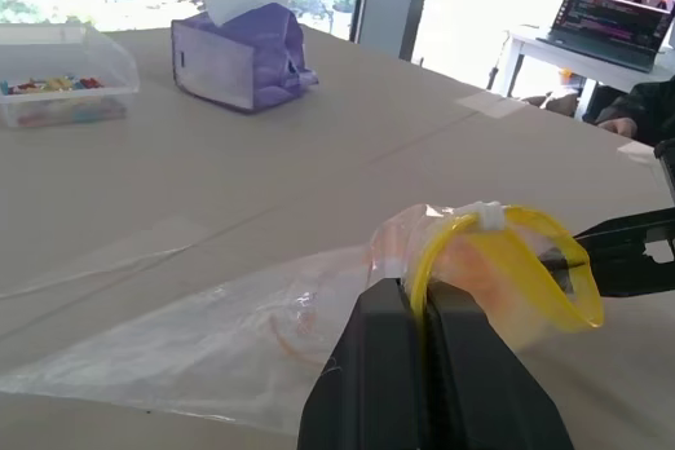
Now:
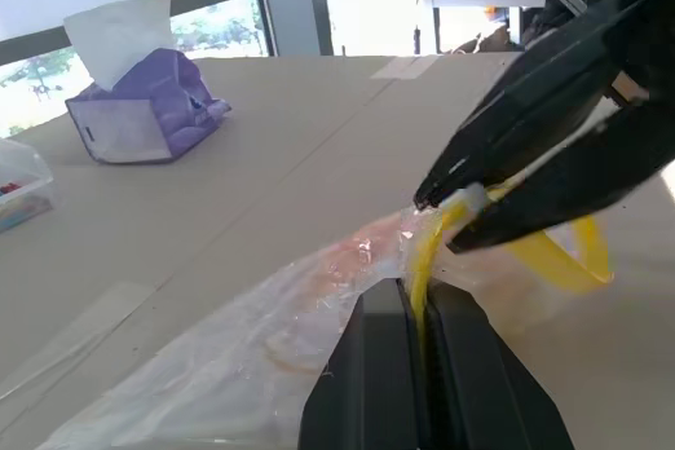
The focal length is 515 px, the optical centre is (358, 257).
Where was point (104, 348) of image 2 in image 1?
[154, 273]
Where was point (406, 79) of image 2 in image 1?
[489, 116]
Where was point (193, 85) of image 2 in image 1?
[293, 49]
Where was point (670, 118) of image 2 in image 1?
out of view
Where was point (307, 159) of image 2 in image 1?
[381, 159]
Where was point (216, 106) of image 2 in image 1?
[306, 76]
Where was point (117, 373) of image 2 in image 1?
[163, 302]
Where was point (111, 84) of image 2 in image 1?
[222, 21]
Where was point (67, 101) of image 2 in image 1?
[174, 21]
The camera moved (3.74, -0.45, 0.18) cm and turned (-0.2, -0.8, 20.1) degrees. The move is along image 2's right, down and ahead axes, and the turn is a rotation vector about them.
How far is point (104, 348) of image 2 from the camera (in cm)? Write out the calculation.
In image 1: (154, 273)
Lens distortion: small
Without the rotation = (154, 273) rotated by (0.2, 0.8, -20.1) degrees = (180, 339)
Shift in x = 180 − 104 = 76 px
Pixels from centre = 180 − 358 = -178 px
Depth = (focal length × move right − pixels from centre × move ahead) ÷ shift = (515 × 3.74 − (-178) × 0.18) ÷ 76 = (1926.1 − (-32.04)) ÷ 76 = 1958.14 ÷ 76 = 25.8 cm
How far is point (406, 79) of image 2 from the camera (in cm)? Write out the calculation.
In image 1: (489, 116)
Lens distortion: small
Without the rotation = (489, 116) rotated by (0.2, 0.8, -20.1) degrees = (440, 76)
Shift in x = 440 − 406 = 34 px
Pixels from centre = 440 − 358 = 82 px
Depth = (focal length × move right − pixels from centre × move ahead) ÷ shift = (515 × 3.74 − 82 × 0.18) ÷ 34 = (1926.1 − 14.76) ÷ 34 = 1911.34 ÷ 34 = 56.2 cm
